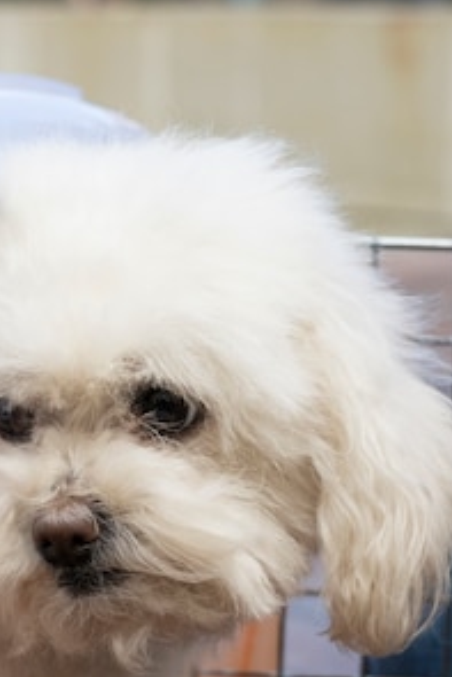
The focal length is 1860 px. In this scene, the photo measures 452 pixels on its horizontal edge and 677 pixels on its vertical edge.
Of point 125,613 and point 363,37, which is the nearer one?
point 125,613

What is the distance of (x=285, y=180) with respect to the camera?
121 cm

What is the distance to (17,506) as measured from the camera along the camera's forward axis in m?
1.07

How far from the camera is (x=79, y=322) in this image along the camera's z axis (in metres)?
1.07

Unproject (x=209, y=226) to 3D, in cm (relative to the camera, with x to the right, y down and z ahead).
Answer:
(-1, -7, 111)

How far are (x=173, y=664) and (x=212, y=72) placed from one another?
5634mm

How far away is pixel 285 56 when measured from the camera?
6.50m

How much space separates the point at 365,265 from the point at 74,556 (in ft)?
1.02

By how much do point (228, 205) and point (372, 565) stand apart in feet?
0.76

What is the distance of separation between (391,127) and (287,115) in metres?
0.42

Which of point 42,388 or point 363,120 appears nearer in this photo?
point 42,388

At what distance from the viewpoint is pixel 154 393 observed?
1091 millimetres

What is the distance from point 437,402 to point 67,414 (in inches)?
9.6

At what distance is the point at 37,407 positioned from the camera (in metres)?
1.10

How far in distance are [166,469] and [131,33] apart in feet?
19.1

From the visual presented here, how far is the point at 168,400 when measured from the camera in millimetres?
1095

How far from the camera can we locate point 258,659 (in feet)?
4.77

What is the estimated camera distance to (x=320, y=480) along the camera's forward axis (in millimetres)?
1148

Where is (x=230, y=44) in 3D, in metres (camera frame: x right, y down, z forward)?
(0.01, -1.03, 6.65)

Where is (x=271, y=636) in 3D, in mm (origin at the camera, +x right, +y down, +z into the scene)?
(37, 235, 1462)
